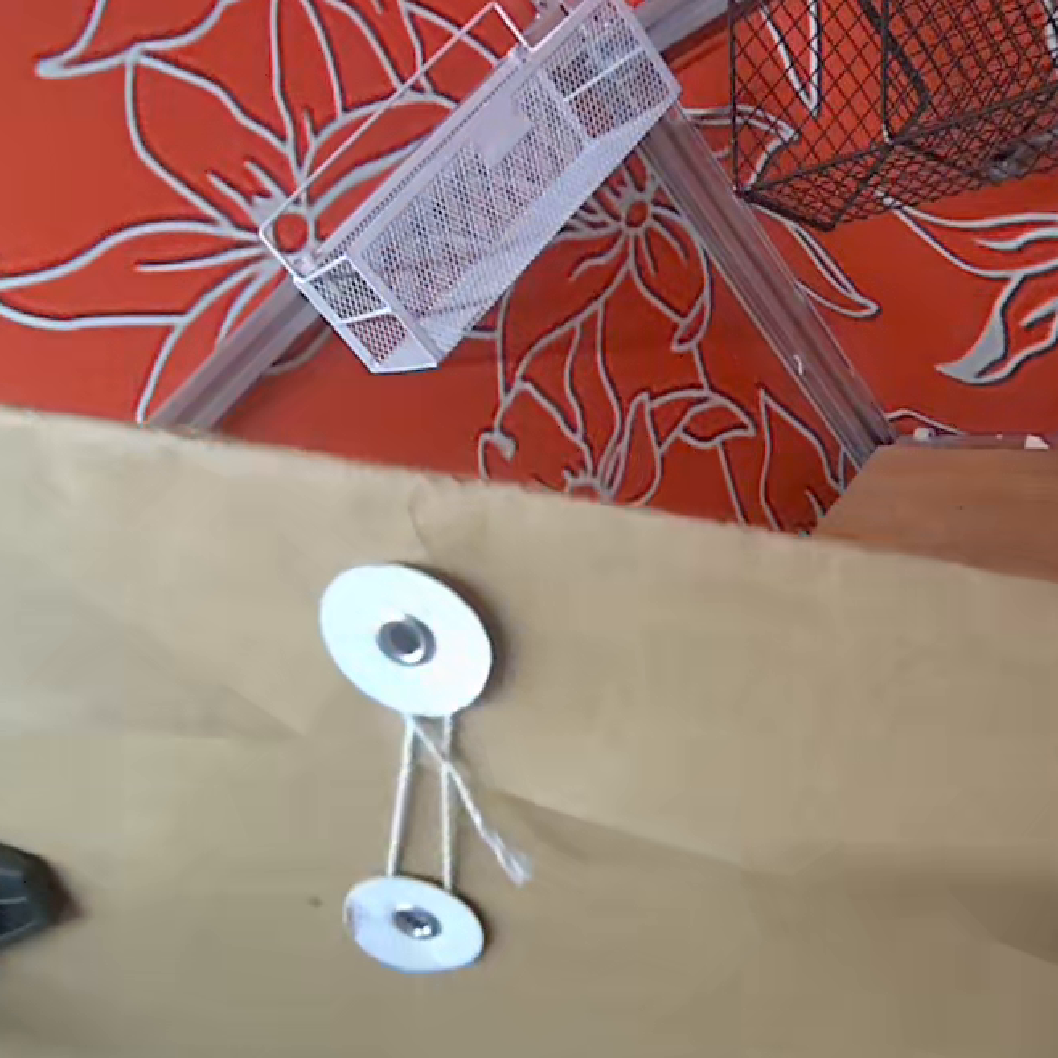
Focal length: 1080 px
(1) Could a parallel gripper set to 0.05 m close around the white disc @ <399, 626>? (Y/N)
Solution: Y.
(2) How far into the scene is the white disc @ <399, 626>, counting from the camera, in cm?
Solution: About 14.2 cm.
